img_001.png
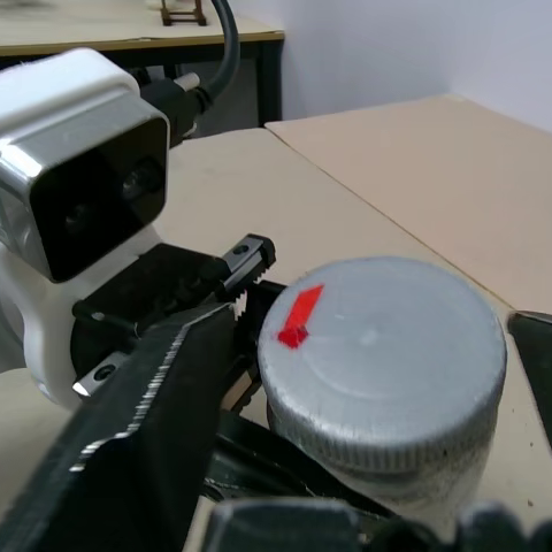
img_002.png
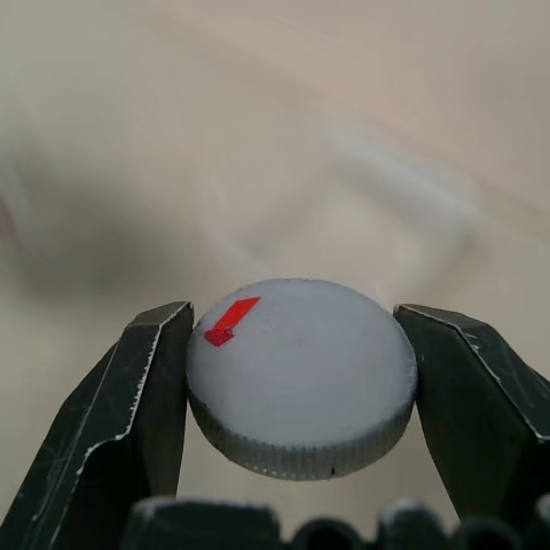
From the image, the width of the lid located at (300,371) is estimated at 4.3 centimeters.
